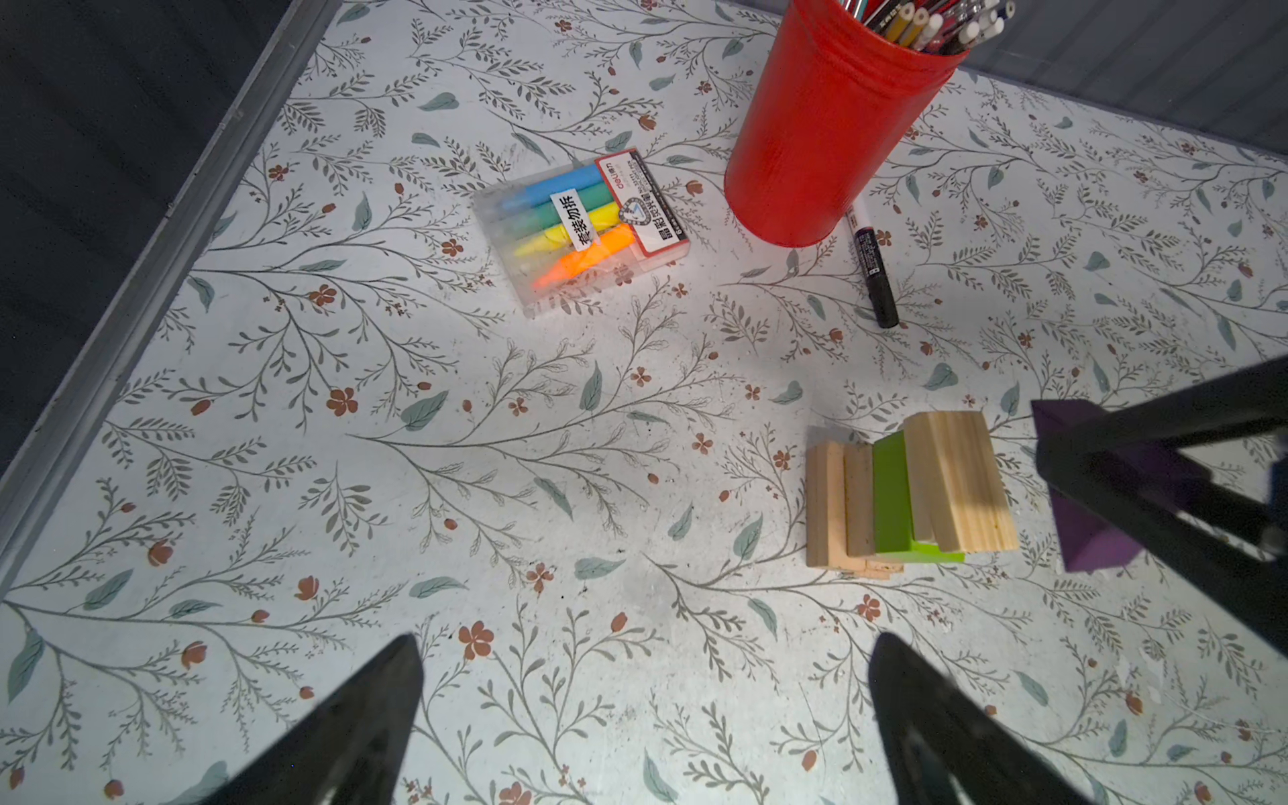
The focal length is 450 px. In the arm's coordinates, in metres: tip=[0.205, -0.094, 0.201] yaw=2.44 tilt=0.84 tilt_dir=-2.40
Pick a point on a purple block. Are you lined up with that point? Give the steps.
Purple block: at (1097, 546)
Going straight down, the gripper lands at: (597, 615)
Error right in the image ≈ 0.164 m
Error up in the image ≈ 0.025 m
Image right, in the arm's axes = (cos(yaw), sin(yaw)) = (cos(2.44), sin(2.44)) = (-0.764, 0.645)
Image up, in the arm's axes = (-sin(yaw), cos(yaw)) = (-0.645, -0.764)
Move = error right × image right + error up × image up = 0.164 × (-0.764, 0.645) + 0.025 × (-0.645, -0.764) = (-0.141, 0.087) m
Target = tip + move = (0.205, -0.094) + (-0.141, 0.087) = (0.064, -0.007) m
Length of the move = √((-0.141)² + 0.087²) = 0.166 m
Lined up (within 0.02 m)? 0.166 ≥ 0.02, so no
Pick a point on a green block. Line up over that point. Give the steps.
Green block: at (892, 501)
Going straight down, the gripper lands at: (597, 615)
Error right in the image ≈ 0.151 m
Error up in the image ≈ 0.053 m
Image right, in the arm's axes = (cos(yaw), sin(yaw)) = (cos(2.44), sin(2.44)) = (-0.764, 0.645)
Image up, in the arm's axes = (-sin(yaw), cos(yaw)) = (-0.645, -0.764)
Move = error right × image right + error up × image up = 0.151 × (-0.764, 0.645) + 0.053 × (-0.645, -0.764) = (-0.150, 0.057) m
Target = tip + move = (0.205, -0.094) + (-0.150, 0.057) = (0.055, -0.037) m
Length of the move = √((-0.150)² + 0.057²) = 0.160 m
Lined up before moving (within 0.02 m)? 0.160 ≥ 0.02, so no
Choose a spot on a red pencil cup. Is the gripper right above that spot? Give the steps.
Red pencil cup: at (847, 88)
Going straight down, the gripper lands at: (597, 615)
Error right in the image ≈ 0.133 m
Error up in the image ≈ 0.269 m
Image right, in the arm's axes = (cos(yaw), sin(yaw)) = (cos(2.44), sin(2.44)) = (-0.764, 0.645)
Image up, in the arm's axes = (-sin(yaw), cos(yaw)) = (-0.645, -0.764)
Move = error right × image right + error up × image up = 0.133 × (-0.764, 0.645) + 0.269 × (-0.645, -0.764) = (-0.275, -0.120) m
Target = tip + move = (0.205, -0.094) + (-0.275, -0.120) = (-0.070, -0.214) m
Length of the move = √((-0.275)² + (-0.120)²) = 0.300 m
Lined up (within 0.02 m)? 0.300 ≥ 0.02, so no
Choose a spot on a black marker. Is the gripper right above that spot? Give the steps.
Black marker: at (861, 225)
Going straight down, the gripper lands at: (597, 615)
Error right in the image ≈ 0.215 m
Error up in the image ≈ 0.282 m
Image right, in the arm's axes = (cos(yaw), sin(yaw)) = (cos(2.44), sin(2.44)) = (-0.764, 0.645)
Image up, in the arm's axes = (-sin(yaw), cos(yaw)) = (-0.645, -0.764)
Move = error right × image right + error up × image up = 0.215 × (-0.764, 0.645) + 0.282 × (-0.645, -0.764) = (-0.346, -0.077) m
Target = tip + move = (0.205, -0.094) + (-0.346, -0.077) = (-0.141, -0.171) m
Length of the move = √((-0.346)² + (-0.077)²) = 0.354 m
Lined up (within 0.02 m)? 0.354 ≥ 0.02, so no
